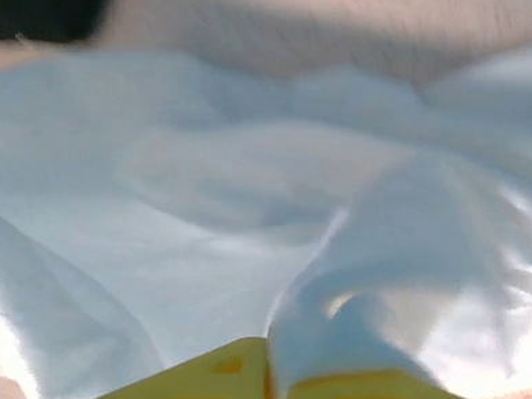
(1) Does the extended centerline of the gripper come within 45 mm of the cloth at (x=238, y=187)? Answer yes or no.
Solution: no
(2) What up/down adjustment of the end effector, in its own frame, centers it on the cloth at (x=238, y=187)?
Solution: It's 84 mm down.
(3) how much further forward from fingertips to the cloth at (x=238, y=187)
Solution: That'd be 218 mm.
